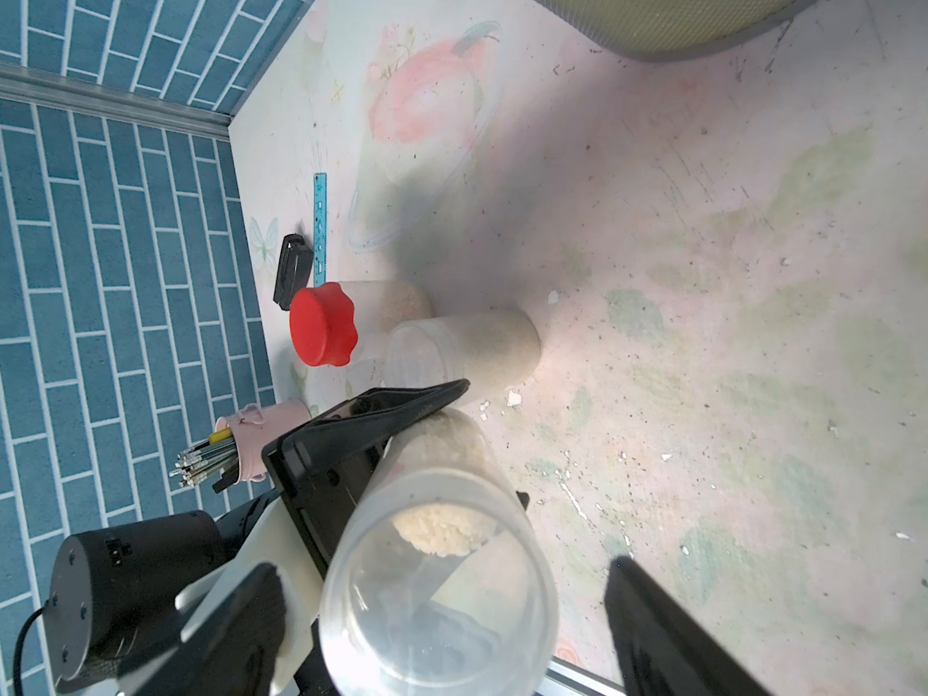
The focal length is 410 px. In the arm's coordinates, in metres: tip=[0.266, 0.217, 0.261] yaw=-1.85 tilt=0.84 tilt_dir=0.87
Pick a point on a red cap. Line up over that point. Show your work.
Red cap: at (322, 324)
Spot straight below the gripper: (711, 382)
Gap right in the picture ≈ -0.254 m
Gap up in the picture ≈ 0.023 m
Picture right, in the arm's axes = (cos(yaw), sin(yaw)) = (cos(-1.85), sin(-1.85)) = (-0.276, -0.961)
Picture up, in the arm's axes = (-sin(yaw), cos(yaw)) = (0.961, -0.276)
Move = gap right × picture right + gap up × picture up = -0.254 × (-0.276, -0.961) + 0.023 × (0.961, -0.276) = (0.092, 0.238) m
New position = tip + move = (0.266, 0.217) + (0.092, 0.238) = (0.358, 0.455) m
Length of the move = √(0.092² + 0.238²) = 0.255 m
Lined up before the move (within 0.02 m)? 0.255 ≥ 0.02, so no
